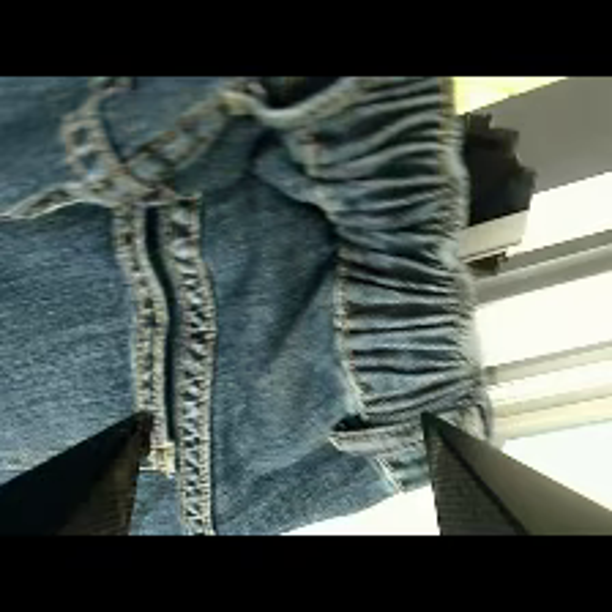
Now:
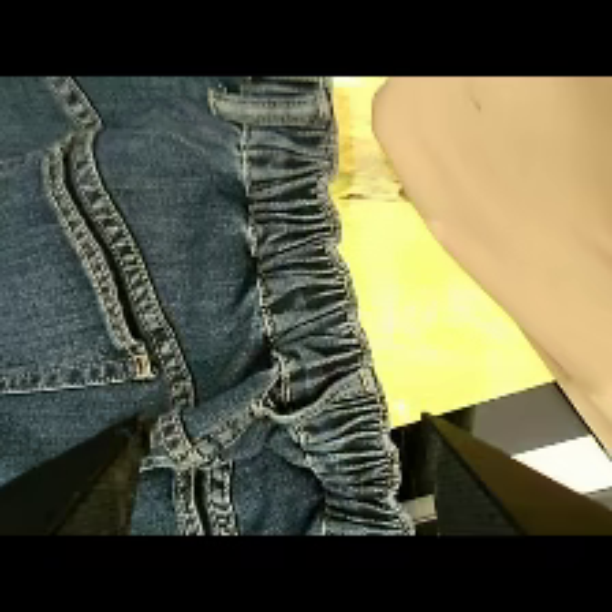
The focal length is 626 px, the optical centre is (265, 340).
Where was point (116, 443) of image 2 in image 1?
on the gripper
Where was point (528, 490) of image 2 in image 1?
on the gripper
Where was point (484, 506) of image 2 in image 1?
on the gripper
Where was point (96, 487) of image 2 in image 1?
on the gripper
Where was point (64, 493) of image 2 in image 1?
on the gripper
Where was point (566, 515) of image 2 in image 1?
on the gripper
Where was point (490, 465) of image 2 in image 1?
on the gripper
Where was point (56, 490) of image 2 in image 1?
on the gripper
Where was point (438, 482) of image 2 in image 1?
on the gripper
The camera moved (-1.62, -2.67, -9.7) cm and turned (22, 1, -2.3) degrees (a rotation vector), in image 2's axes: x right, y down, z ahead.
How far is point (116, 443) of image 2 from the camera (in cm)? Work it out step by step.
Match in image 1: it moves with the camera, so can't triangulate
Depth ≈ 14.2 cm
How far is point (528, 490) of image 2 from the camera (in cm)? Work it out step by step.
Match in image 1: it moves with the camera, so can't triangulate
Depth ≈ 11.9 cm
